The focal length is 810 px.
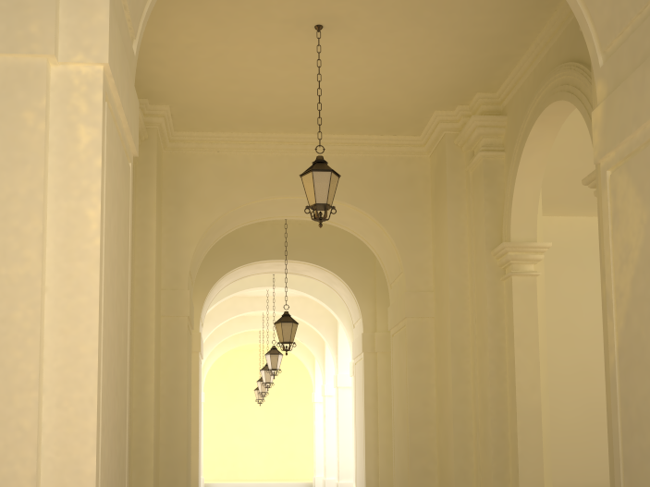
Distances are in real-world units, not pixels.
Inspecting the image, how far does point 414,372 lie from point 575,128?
488 centimetres

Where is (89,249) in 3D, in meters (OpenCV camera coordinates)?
(-1.33, 0.03, 4.57)

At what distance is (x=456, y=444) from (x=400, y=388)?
194 centimetres

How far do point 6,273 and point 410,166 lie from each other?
33.8ft

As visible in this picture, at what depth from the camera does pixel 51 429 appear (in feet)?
14.1

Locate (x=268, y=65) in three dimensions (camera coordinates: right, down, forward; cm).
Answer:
(-78, -239, 1150)

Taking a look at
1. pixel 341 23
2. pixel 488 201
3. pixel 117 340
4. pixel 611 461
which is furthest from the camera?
pixel 488 201

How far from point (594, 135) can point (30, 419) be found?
15.6 feet

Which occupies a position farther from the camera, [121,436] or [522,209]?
[522,209]

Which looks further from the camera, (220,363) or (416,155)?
(220,363)

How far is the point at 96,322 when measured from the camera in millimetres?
4469

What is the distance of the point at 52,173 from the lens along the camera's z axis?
4662 mm

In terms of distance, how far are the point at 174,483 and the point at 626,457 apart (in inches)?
324

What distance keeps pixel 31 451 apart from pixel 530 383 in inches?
328

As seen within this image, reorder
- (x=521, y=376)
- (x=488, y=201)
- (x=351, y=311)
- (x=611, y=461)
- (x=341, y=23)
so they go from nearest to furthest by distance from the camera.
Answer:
(x=611, y=461), (x=341, y=23), (x=521, y=376), (x=488, y=201), (x=351, y=311)

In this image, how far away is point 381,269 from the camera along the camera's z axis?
18.2 meters

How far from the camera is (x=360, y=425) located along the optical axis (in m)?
17.9

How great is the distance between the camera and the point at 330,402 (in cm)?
3010

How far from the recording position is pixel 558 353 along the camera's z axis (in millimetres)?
18216

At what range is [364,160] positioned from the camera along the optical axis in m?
14.0

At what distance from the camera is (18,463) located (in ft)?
13.5

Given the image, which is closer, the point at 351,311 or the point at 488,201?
the point at 488,201

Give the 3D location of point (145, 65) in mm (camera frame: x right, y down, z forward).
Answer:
(-2440, -2389, 11390)
